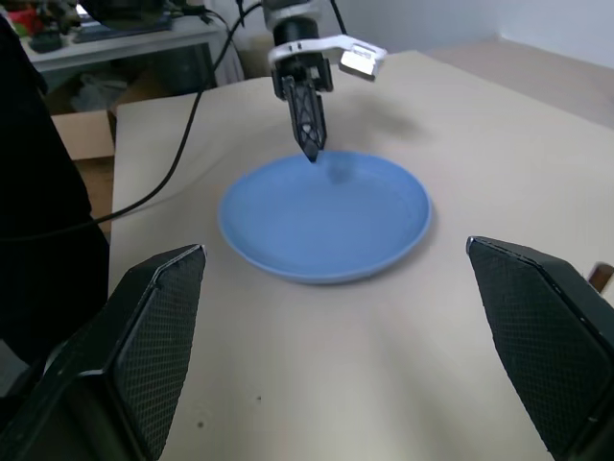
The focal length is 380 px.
Prompt: What distance is there between pixel [278, 83] and pixel [370, 65], in millimetres?
Response: 98

Prompt: Distance from camera to pixel [42, 36]: does it exceed 2100 mm?
Response: no

Prompt: distance camera pixel [383, 301]
[millimetres]
Response: 283

Prompt: What's the depth of pixel [334, 420] in this frame, in millimetres?
Response: 222

Prompt: What's the distance to pixel [262, 213] from the camera position, in millimetres?
Response: 368

